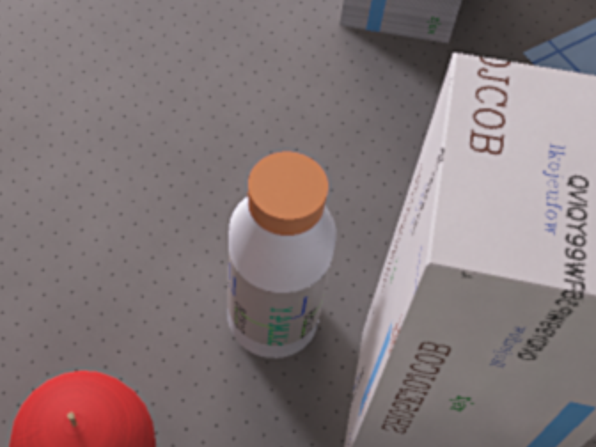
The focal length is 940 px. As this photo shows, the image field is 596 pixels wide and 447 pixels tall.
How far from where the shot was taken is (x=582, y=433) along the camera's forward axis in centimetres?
32.5

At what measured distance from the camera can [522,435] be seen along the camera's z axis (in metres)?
0.337

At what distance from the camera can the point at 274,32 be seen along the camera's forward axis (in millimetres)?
551

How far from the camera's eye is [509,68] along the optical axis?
28.2cm

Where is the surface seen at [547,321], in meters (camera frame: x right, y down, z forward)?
(0.066, 0.026, 0.262)

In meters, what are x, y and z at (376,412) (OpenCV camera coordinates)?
(0.028, 0.068, 0.346)

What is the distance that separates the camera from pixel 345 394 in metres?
0.444

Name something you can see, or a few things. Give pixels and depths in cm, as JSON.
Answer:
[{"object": "box", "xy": [533, 279], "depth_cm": 24.8}, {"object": "bottle", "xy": [279, 256], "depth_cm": 37.1}]

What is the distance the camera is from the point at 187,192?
1.615 ft

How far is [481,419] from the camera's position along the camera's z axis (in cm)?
33.2

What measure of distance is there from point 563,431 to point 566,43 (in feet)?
0.972

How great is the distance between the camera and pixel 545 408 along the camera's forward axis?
1.027ft
